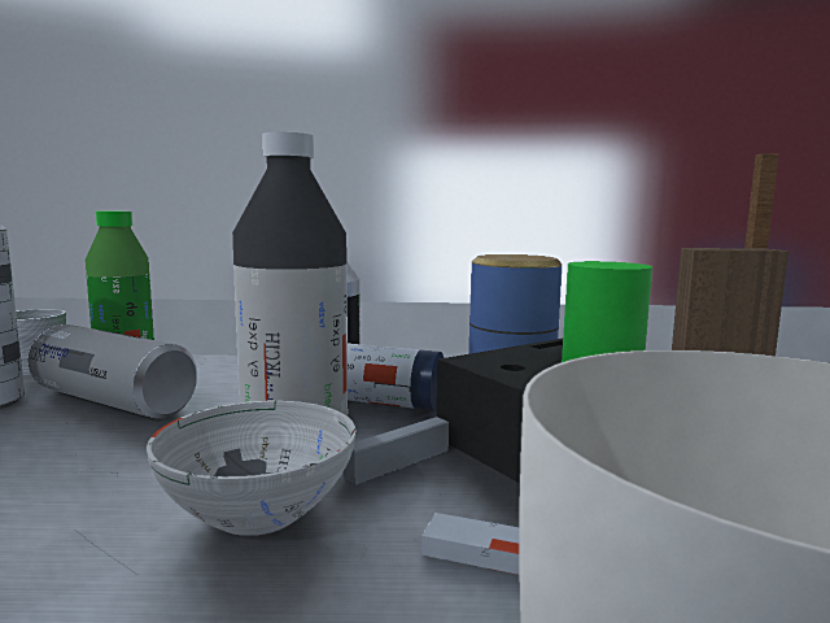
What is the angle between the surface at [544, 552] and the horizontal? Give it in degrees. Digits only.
89
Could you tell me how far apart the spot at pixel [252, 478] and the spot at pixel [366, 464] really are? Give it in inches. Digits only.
3.8
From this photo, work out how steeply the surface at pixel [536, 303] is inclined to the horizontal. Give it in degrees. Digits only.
90
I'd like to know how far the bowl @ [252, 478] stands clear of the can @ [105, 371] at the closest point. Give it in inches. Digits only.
4.1
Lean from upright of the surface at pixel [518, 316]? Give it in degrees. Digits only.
0
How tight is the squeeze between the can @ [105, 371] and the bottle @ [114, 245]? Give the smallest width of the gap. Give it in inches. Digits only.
1.3
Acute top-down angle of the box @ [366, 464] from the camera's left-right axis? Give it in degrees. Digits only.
42
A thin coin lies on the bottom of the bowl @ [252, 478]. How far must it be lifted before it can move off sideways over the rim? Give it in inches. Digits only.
1.5
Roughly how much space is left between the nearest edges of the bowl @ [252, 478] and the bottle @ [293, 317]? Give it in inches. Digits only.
0.6
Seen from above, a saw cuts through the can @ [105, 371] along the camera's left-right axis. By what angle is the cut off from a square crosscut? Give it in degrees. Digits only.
61
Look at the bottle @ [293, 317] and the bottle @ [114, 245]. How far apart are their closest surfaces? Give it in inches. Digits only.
8.1
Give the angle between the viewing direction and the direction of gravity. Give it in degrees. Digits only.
80
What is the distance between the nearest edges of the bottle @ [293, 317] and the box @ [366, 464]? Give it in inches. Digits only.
1.4
